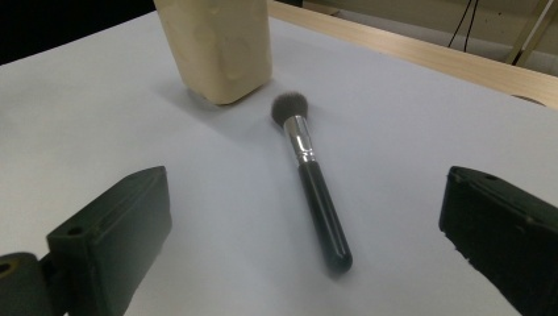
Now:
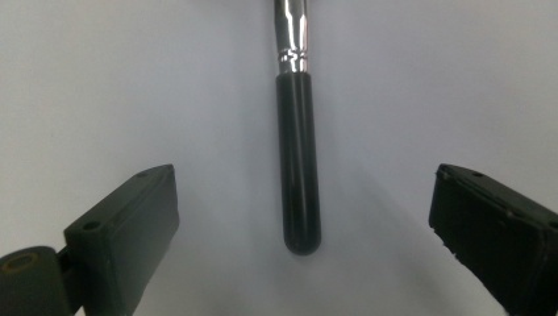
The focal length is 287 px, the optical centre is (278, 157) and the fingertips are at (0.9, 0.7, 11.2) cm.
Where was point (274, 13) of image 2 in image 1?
[289, 137]
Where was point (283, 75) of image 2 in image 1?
[301, 165]
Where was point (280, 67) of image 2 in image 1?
[299, 162]
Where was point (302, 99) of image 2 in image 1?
[315, 174]
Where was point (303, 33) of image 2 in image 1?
[308, 143]
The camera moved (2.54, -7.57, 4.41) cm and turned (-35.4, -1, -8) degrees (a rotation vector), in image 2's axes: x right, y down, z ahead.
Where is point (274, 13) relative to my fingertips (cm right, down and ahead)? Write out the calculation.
In image 1: (289, 137)
Lens distortion: small
Without the rotation = (289, 137) rotated by (35.4, 1, 8) degrees = (317, -75)
Parallax in y = -75 - 13 = -88 px
Pixels from centre = -75 - 157 = -232 px
Depth = (focal length * move down - pixels from centre * move ahead) / parallax = (287 * (-7.57) - (-232) * 4.41) / (-88) = (-2172.59 - (-1023.12)) / (-88) = -1149.47 / (-88) = 13.1 cm
Right of the camera = (x - centre x) * depth / focal length = (274 - 278) * 13.1 / 287 = -0.2 cm
Down from the camera = (y - centre y) * depth / focal length = (13 - 157) * 13.1 / 287 = -6.6 cm
Offset = (right, down, depth) - fingertips = (-0.2, -6.6, 13.1) - (0.9, 0.7, 11.2) = (-1.1, -7.3, 1.9) cm
Between the fingers? no
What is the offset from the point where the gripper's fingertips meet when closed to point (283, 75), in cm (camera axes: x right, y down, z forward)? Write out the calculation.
In image 1: (301, 165)
Lens distortion: small
Without the rotation = (301, 165) rotated by (35.4, 1, 8) degrees = (324, -30)
Parallax in y = -30 - 75 = -105 px
Pixels from centre = -30 - 157 = -187 px
Depth = (focal length * move down - pixels from centre * move ahead) / parallax = (287 * (-7.57) - (-187) * 4.41) / (-105) = (-2172.59 - (-824.67)) / (-105) = -1347.92 / (-105) = 12.8 cm
Right of the camera = (x - centre x) * depth / focal length = (283 - 278) * 12.8 / 287 = 0.2 cm
Down from the camera = (y - centre y) * depth / focal length = (75 - 157) * 12.8 / 287 = -3.7 cm
Offset = (right, down, depth) - fingertips = (0.2, -3.7, 12.8) - (0.9, 0.7, 11.2) = (-0.7, -4.4, 1.6) cm
Between the fingers? no
